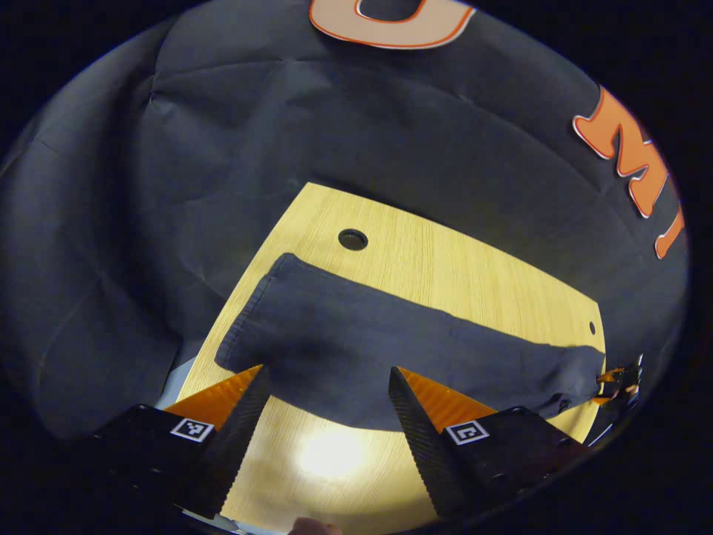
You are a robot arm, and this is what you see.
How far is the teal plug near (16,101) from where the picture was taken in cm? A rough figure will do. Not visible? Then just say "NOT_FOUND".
NOT_FOUND
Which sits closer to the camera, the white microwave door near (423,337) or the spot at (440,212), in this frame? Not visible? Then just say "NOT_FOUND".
NOT_FOUND
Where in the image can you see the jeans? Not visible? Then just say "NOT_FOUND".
(376,349)
